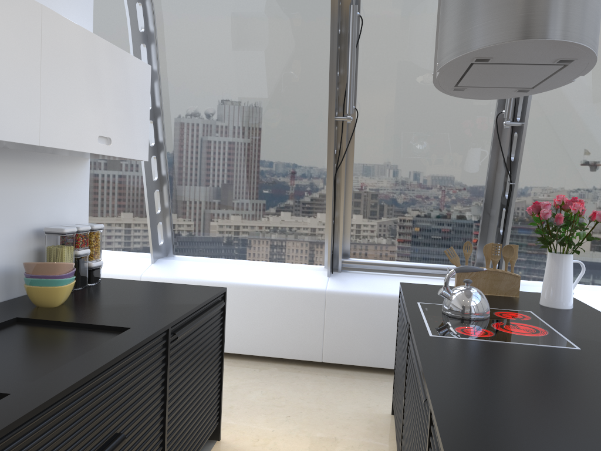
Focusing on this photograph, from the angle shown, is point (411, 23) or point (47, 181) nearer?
point (47, 181)

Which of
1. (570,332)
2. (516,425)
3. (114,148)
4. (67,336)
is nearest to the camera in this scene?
(516,425)

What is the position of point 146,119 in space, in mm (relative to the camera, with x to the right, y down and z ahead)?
(-830, -571, 2804)

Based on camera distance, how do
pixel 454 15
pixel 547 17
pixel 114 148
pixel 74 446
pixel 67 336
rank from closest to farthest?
pixel 74 446, pixel 547 17, pixel 67 336, pixel 454 15, pixel 114 148

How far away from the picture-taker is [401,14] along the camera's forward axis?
12.5 ft

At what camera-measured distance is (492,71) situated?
2170 millimetres

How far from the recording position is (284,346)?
13.6 feet

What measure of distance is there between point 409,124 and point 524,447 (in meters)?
3.19

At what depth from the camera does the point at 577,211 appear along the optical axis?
2622 mm

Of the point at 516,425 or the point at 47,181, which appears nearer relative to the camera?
the point at 516,425

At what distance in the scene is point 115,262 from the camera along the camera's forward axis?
452 centimetres

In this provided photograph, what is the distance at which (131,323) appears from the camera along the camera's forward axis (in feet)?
6.64

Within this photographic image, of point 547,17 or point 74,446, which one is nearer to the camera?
point 74,446

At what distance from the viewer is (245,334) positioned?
4.20m

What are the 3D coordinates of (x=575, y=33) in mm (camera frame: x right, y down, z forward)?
(911, -635, 1724)

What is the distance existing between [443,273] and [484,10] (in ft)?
9.08

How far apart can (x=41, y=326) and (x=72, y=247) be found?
0.60 m

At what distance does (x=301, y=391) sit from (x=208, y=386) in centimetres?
116

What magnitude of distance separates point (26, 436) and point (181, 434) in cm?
115

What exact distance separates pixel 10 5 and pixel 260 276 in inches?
113

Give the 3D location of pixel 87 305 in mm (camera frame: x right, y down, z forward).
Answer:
(-932, 348, 2280)

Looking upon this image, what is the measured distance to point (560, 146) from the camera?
395 centimetres

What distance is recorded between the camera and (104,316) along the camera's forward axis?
6.92 feet
